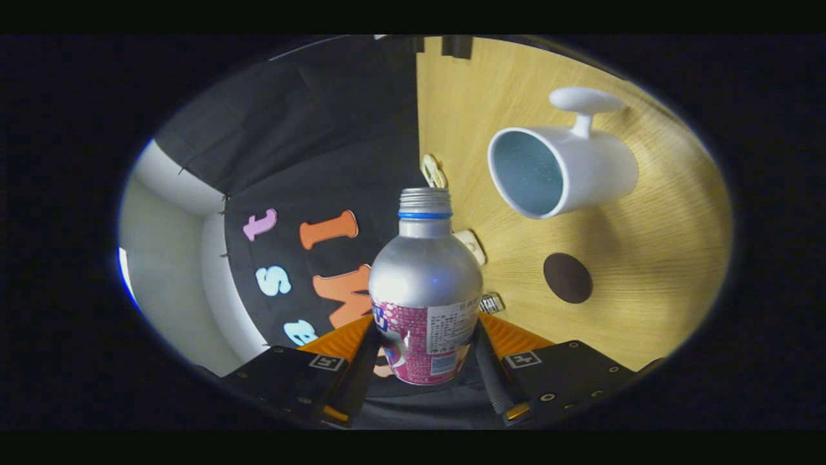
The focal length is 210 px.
(1) Quick one: depth of the bottle in millimeters? Use a full sentence.
Solution: The bottle appears at a camera distance of 93 millimetres.
(2) What's the minimum gripper opening that fits around the bottle in millimeters? Use a full sentence.
Solution: A grasp on the bottle requires a jaw opening of about 58 millimetres.
